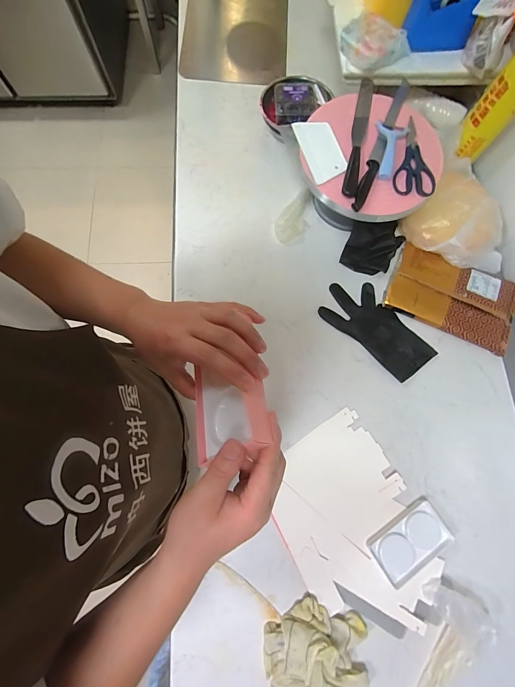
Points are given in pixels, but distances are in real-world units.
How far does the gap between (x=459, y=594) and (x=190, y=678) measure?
0.490 m

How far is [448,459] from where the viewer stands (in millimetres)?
612

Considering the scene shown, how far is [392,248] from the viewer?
72.1cm

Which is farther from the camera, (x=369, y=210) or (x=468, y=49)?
(x=468, y=49)

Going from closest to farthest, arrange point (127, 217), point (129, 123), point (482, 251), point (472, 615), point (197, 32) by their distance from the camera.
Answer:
point (472, 615) → point (482, 251) → point (197, 32) → point (127, 217) → point (129, 123)

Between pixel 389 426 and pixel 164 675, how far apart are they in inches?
32.61

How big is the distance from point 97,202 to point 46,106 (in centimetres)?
83.1

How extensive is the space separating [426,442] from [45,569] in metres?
0.639

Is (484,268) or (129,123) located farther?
(129,123)

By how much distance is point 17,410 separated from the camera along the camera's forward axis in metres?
0.217

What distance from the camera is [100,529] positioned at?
25.3 cm

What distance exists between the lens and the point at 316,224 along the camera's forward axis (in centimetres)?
73.7

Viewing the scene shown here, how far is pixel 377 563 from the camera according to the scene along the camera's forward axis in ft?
1.830

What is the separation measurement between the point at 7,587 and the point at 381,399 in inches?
24.09

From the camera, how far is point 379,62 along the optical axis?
638 millimetres

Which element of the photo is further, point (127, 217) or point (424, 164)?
point (127, 217)

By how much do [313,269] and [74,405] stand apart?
574 millimetres

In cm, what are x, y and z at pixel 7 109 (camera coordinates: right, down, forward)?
(-159.9, -149.5, 195.1)

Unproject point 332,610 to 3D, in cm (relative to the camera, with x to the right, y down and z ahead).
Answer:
(13.4, 47.5, 54.3)

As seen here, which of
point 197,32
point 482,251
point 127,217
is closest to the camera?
point 482,251

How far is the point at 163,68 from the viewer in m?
2.014

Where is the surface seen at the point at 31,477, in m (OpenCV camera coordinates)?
(-0.158, 0.094, 0.214)

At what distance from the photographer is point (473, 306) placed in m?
0.678
